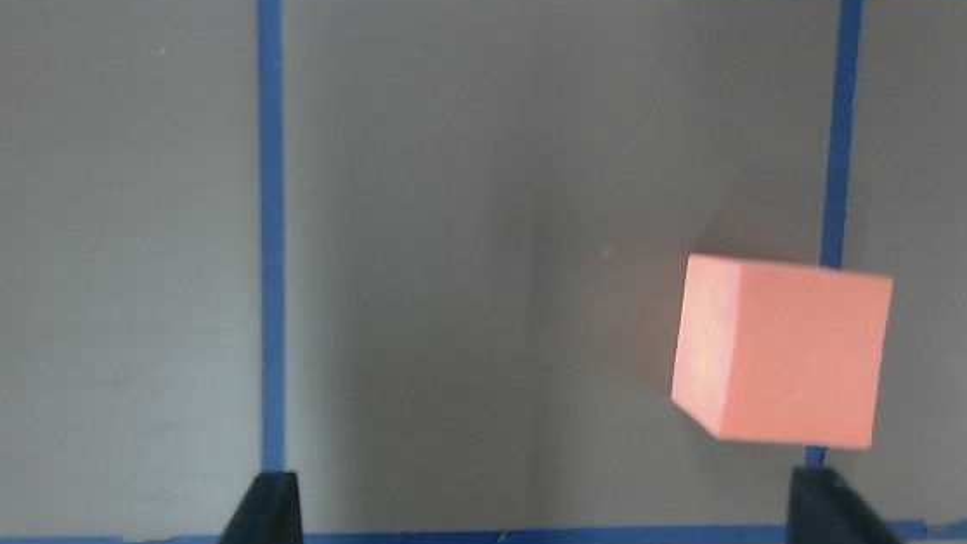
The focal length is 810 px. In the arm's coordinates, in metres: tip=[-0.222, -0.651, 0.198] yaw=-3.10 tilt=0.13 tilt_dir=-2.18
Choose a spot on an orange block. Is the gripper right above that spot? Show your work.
Orange block: at (778, 340)
Where the gripper would land: (486, 339)
Error right in the picture: about 0.101 m
Error up in the picture: about 0.007 m
Picture right, in the arm's axes = (cos(yaw), sin(yaw)) = (cos(-3.10), sin(-3.10)) = (-0.999, -0.042)
Picture up, in the arm's axes = (-sin(yaw), cos(yaw)) = (0.042, -0.999)
Move = error right * picture right + error up * picture up = 0.101 * (-0.999, -0.042) + 0.007 * (0.042, -0.999) = (-0.101, -0.011) m
New position = tip + move = (-0.222, -0.651) + (-0.101, -0.011) = (-0.323, -0.662) m
Distance to move = sqrt((-0.101)^2 + (-0.011)^2) = 0.102 m
Lined up (within 0.02 m)? 0.102 >= 0.02, so no
